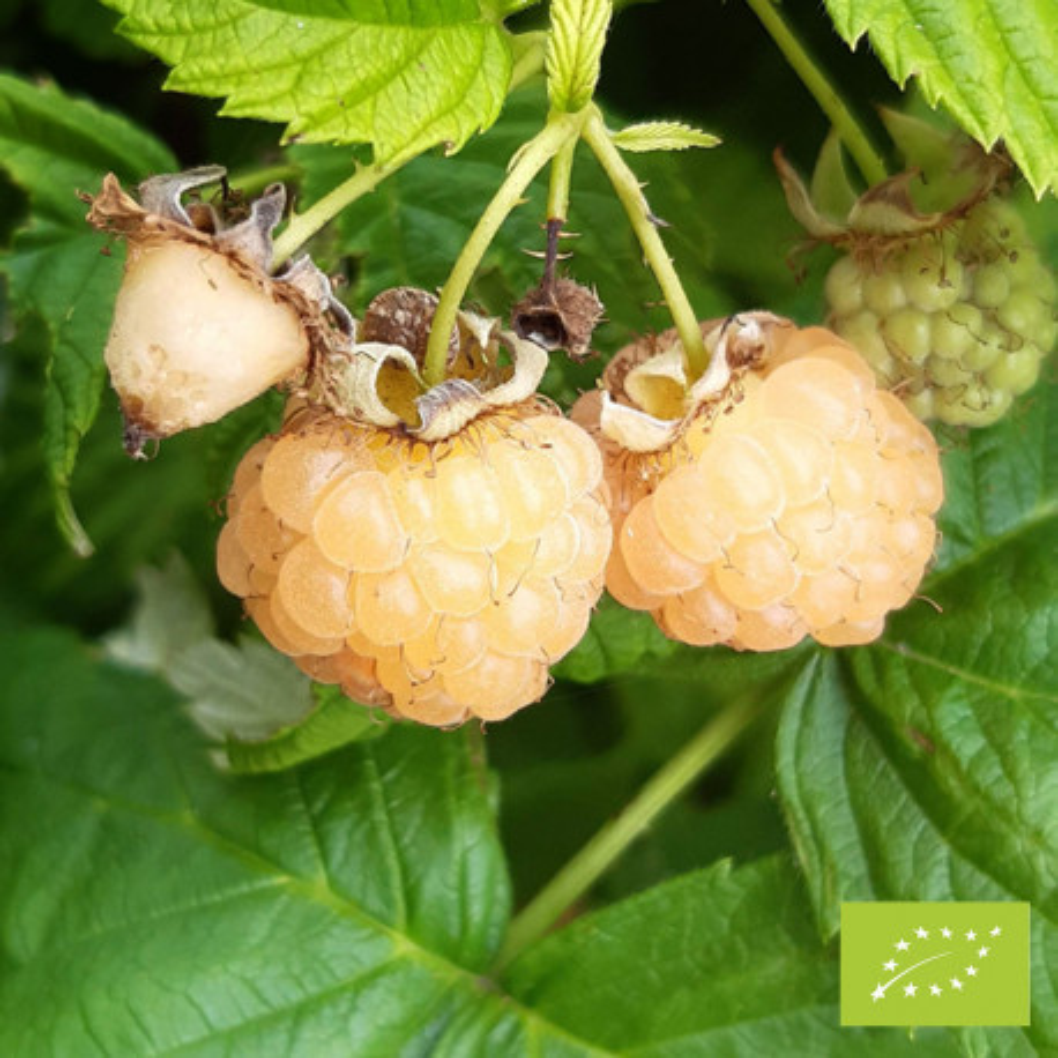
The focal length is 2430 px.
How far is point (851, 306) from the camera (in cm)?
14.0
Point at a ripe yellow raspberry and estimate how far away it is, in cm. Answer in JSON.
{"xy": [421, 555], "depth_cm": 12.2}
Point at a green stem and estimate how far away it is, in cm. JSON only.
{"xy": [627, 828], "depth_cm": 16.1}
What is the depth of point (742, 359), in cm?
13.0
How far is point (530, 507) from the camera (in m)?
0.123
